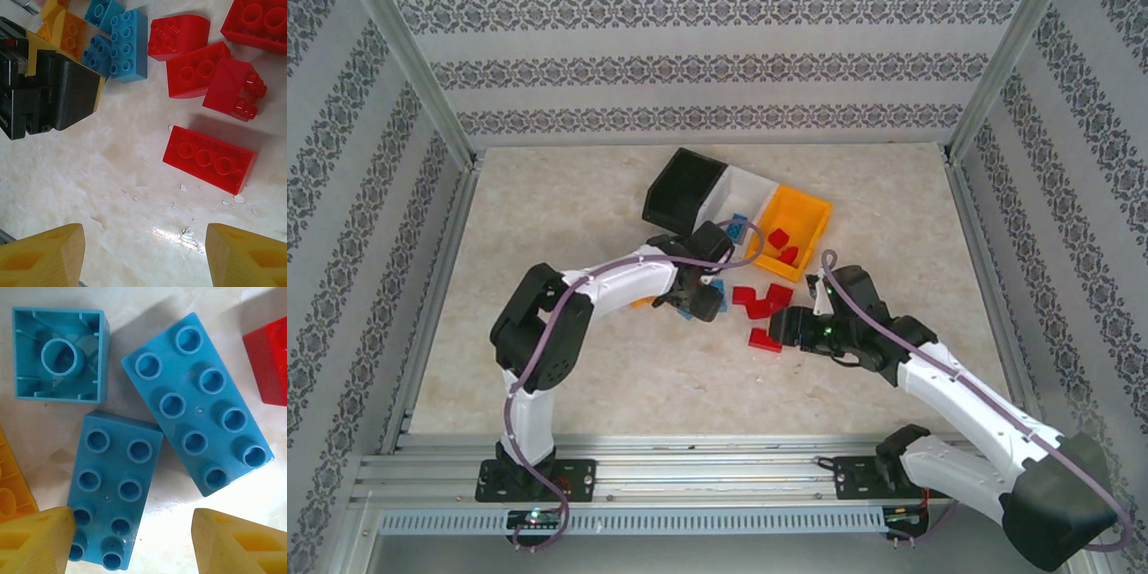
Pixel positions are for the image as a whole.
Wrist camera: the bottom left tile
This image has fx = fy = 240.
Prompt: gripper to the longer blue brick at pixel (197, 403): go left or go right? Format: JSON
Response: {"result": "right"}

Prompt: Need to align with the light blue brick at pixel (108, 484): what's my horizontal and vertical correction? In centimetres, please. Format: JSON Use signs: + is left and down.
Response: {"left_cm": 1.0, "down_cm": -1.2}

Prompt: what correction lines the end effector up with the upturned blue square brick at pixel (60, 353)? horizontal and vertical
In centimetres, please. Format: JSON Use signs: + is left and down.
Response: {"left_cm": 2.9, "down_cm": -5.9}

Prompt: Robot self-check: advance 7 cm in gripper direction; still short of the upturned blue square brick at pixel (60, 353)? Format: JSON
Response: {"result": false}

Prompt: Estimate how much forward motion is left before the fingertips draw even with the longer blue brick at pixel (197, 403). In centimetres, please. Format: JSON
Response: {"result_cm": 1.3}

